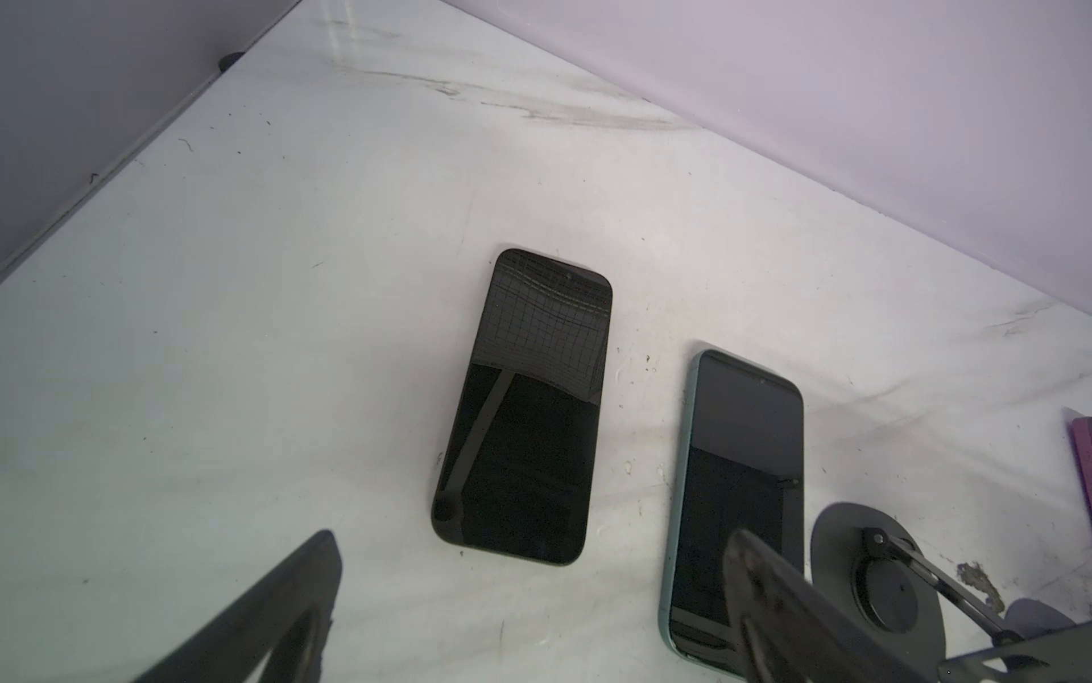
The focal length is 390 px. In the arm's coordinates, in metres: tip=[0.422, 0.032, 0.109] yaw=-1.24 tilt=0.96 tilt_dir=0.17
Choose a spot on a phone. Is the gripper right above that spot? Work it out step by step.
Phone: at (513, 489)
Going straight down, the gripper lands at: (487, 554)
Error right in the image ~ 0.011 m
Error up in the image ~ 0.026 m
Image right, in the arm's axes = (cos(yaw), sin(yaw)) = (cos(-1.24), sin(-1.24)) = (0.325, -0.946)
Image up, in the arm's axes = (-sin(yaw), cos(yaw)) = (0.946, 0.325)
Move = error right * image right + error up * image up = 0.011 * (0.325, -0.946) + 0.026 * (0.946, 0.325) = (0.028, -0.002) m
New position = tip + move = (0.422, 0.032) + (0.028, -0.002) = (0.450, 0.030) m
Length of the move = sqrt(0.028**2 + (-0.002)**2) = 0.028 m
Lined up (within 0.02 m)? 0.028 >= 0.02, so no
